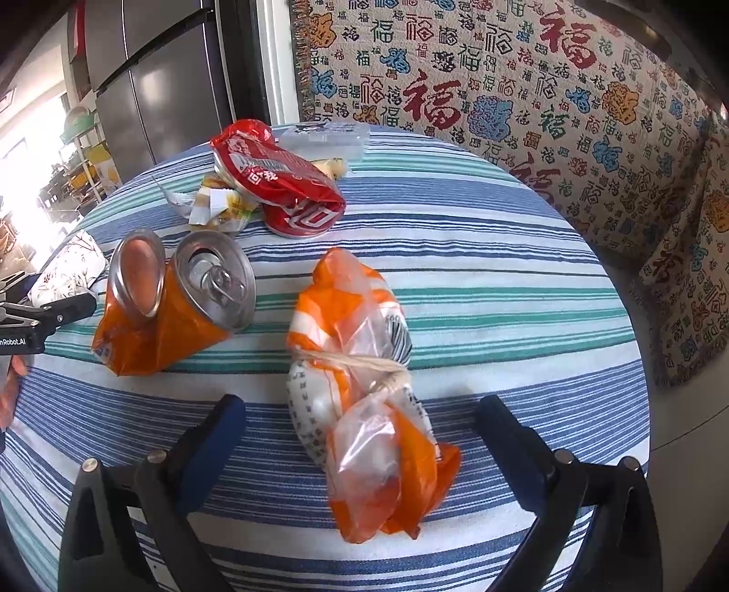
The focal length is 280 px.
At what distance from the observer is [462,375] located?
4.84 inches

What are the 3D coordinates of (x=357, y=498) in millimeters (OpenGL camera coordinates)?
(-1, -54, -69)

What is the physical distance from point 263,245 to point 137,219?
0.188 m

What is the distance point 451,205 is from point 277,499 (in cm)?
22.8

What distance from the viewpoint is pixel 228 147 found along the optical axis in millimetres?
127

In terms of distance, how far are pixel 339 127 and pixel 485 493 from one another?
12.67 inches

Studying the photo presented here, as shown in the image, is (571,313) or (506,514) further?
(571,313)

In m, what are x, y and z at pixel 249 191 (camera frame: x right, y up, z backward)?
(-0.057, 0.064, -0.130)

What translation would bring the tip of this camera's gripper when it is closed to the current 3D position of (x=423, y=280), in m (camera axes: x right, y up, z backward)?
(0.036, 0.056, -0.028)

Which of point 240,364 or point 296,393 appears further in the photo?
point 240,364

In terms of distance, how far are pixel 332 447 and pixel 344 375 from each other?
0.082ft

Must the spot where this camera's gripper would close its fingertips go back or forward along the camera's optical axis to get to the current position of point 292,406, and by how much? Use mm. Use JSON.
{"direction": "back", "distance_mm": 38}

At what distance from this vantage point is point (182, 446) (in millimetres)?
66

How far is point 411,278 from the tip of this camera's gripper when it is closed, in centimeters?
7.0

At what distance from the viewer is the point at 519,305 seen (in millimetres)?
148

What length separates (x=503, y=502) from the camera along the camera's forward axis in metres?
0.086

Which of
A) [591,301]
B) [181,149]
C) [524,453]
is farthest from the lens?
[181,149]

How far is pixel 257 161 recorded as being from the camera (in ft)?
0.428

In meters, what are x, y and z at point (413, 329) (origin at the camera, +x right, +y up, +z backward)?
(0.027, -0.008, -0.138)

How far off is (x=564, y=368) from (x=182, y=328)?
0.192 metres

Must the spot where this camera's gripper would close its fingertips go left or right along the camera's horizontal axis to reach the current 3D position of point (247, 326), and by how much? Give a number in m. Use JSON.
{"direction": "left", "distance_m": 0.059}

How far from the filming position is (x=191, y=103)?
494 mm

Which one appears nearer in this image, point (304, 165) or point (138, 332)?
point (138, 332)

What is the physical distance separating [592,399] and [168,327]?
217 mm

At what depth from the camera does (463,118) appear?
42.7 cm

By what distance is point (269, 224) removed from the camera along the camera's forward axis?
0.571 ft

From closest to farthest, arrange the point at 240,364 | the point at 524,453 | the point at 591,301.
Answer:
1. the point at 524,453
2. the point at 240,364
3. the point at 591,301
